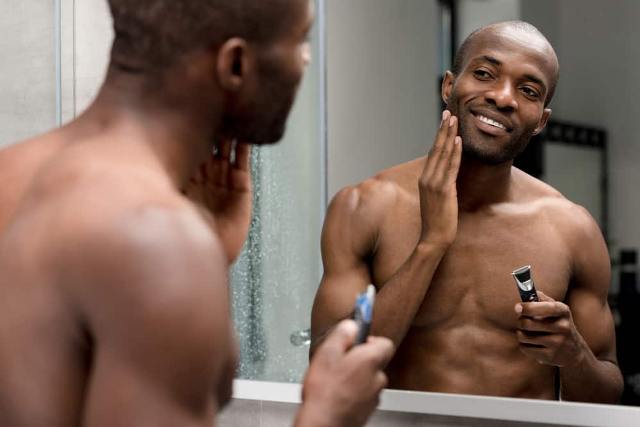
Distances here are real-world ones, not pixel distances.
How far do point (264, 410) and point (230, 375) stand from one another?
3.23 ft

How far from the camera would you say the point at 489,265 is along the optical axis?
140 centimetres

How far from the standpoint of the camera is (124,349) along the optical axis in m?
0.54

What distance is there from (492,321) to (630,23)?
1.76 ft

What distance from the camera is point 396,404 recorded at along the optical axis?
4.69ft

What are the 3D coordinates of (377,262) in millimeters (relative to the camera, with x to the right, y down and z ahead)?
(99, 85, 1413)

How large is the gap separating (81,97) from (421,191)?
91 cm

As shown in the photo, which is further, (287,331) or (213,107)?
(287,331)

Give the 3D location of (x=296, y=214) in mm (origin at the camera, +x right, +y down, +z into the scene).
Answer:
(-48, 1, 1643)

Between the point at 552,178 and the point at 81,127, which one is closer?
the point at 81,127

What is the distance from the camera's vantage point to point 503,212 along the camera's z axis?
143cm

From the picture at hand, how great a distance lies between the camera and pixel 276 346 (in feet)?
5.47

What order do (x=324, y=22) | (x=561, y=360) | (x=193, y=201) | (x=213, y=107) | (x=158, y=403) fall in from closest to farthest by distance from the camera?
(x=158, y=403) < (x=213, y=107) < (x=193, y=201) < (x=561, y=360) < (x=324, y=22)

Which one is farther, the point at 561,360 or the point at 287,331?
the point at 287,331

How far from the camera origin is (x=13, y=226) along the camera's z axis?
0.59 meters

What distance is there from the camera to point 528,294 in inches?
50.2

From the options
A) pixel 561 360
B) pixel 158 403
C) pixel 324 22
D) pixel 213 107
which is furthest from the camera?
pixel 324 22

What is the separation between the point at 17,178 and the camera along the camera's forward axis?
0.74 meters

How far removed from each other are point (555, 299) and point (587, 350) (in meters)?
0.10

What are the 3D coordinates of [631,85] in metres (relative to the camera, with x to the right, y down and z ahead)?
(0.50, -0.21, 1.32)

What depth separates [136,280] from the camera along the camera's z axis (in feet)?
1.75

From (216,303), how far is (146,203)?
0.27ft

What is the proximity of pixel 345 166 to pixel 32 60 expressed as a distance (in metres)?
0.86
